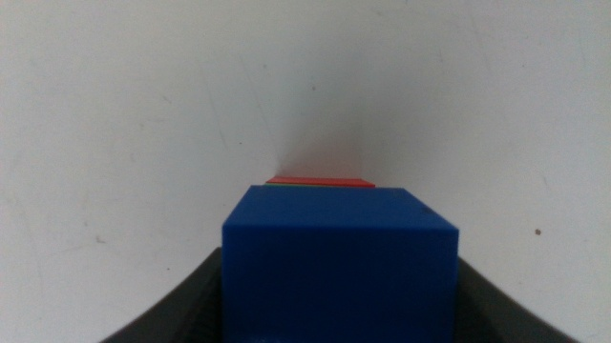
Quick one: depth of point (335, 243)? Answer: 11.2 centimeters
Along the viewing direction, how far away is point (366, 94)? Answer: 24.3 centimeters
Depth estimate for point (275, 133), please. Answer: 24.0 centimeters
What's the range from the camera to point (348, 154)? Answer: 24.3 centimeters
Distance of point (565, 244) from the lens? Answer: 24.9 centimeters
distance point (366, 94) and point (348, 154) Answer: 3.5 centimeters
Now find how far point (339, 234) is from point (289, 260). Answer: 1.4 centimeters
